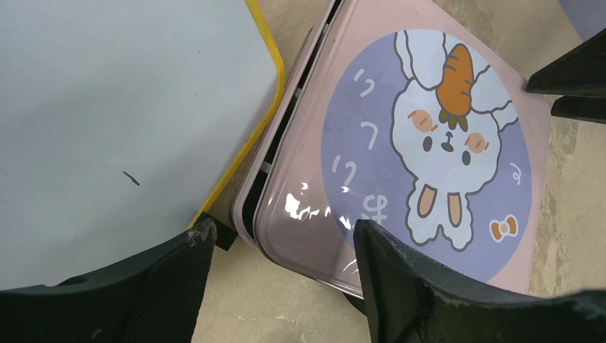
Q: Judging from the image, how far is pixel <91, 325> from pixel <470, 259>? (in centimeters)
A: 19.0 cm
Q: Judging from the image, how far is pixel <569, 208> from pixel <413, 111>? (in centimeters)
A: 25.2 cm
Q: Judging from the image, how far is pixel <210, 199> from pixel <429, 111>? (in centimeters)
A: 14.2 cm
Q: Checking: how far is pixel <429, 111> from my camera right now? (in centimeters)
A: 18.8 cm
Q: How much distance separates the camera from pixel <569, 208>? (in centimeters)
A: 31.0 cm
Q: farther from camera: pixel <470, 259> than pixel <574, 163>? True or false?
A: false
